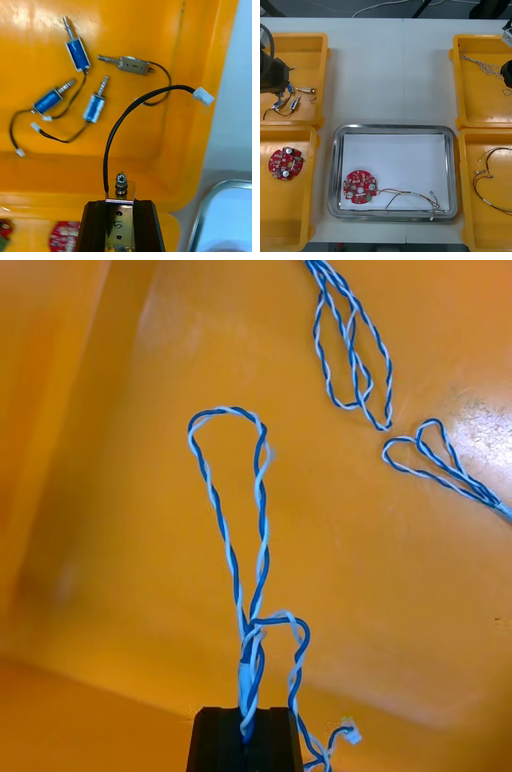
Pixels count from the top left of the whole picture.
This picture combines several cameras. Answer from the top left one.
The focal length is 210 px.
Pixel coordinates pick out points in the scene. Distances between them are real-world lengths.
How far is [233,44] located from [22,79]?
23.3cm

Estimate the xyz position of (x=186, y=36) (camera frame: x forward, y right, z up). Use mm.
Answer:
(200, 60, 89)

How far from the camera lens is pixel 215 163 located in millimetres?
274

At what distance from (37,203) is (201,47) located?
20.0cm

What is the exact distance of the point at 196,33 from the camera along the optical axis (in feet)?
0.589

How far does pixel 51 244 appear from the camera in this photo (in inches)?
10.76

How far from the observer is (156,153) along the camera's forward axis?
25.9cm

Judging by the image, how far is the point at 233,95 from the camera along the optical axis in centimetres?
24.4

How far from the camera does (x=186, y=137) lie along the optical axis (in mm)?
190

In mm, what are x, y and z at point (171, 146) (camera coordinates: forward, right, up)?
(227, 49, -22)

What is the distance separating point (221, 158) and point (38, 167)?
0.728 ft

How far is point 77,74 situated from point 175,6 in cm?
12.4

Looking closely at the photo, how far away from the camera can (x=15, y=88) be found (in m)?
0.216

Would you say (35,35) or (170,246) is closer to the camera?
(35,35)

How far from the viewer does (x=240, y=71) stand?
0.235m

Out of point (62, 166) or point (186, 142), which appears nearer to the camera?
point (186, 142)

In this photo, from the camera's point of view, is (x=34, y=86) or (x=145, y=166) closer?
(x=34, y=86)
